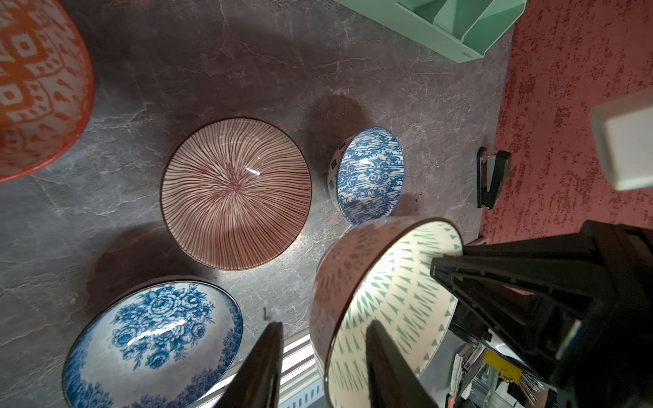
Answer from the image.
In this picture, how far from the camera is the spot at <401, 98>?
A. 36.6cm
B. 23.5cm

A

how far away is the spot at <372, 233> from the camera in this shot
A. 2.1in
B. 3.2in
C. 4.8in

C

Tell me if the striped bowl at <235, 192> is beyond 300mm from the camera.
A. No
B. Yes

A

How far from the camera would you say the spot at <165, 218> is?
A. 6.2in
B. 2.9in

A

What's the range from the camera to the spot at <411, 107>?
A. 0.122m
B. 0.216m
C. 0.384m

C

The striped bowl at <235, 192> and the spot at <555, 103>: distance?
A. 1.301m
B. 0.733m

B

